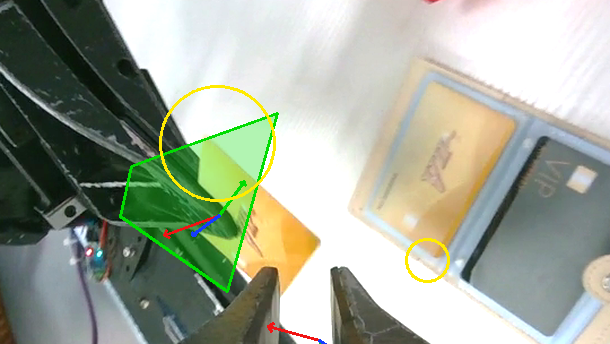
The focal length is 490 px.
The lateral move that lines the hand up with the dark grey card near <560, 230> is 5 inches right.
